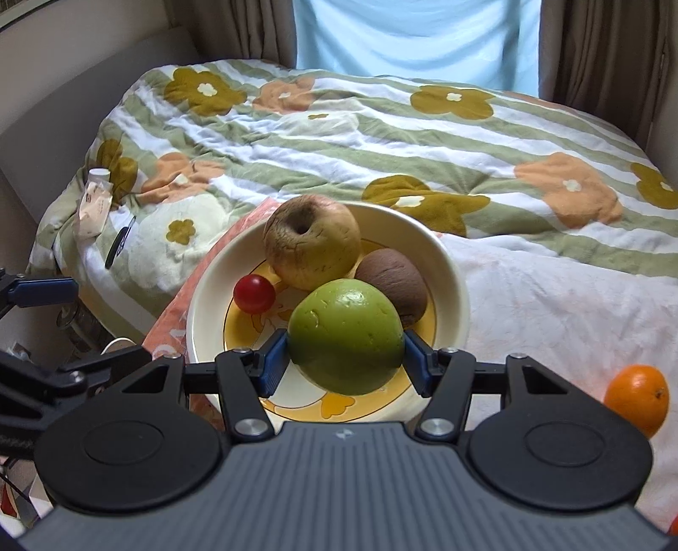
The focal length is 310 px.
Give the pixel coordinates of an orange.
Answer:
(638, 398)

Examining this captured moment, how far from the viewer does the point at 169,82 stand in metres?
0.876

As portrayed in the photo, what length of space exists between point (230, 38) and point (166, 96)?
0.543 metres

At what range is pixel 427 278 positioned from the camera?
23.0 cm

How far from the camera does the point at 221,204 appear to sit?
2.245ft

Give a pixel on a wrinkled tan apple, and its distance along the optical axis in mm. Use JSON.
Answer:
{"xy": [314, 246], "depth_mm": 209}

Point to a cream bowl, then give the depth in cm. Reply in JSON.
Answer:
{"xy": [456, 292], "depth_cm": 20.5}

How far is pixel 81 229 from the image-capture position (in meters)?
0.616

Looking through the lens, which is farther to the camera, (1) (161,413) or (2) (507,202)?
(2) (507,202)

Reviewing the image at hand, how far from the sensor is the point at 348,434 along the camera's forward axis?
56 mm

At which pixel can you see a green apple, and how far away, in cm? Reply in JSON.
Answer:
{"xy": [345, 335], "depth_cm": 11.5}

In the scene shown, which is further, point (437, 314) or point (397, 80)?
point (397, 80)

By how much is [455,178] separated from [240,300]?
0.562 m

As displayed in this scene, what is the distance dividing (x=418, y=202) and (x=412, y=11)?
1.077 metres

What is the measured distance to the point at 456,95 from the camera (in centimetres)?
86.4

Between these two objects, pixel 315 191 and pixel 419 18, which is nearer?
pixel 315 191

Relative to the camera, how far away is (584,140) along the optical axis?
0.700m

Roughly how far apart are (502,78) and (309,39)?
36.25 inches

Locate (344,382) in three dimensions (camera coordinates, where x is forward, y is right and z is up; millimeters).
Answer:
(117, 1, -48)

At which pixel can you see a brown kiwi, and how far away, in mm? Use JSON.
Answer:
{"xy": [394, 284], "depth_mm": 206}

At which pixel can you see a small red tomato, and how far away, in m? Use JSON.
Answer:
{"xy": [254, 293], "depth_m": 0.231}

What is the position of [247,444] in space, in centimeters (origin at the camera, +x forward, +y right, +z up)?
(5.2, -1.8, -3.6)

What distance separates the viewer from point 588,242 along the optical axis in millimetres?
489
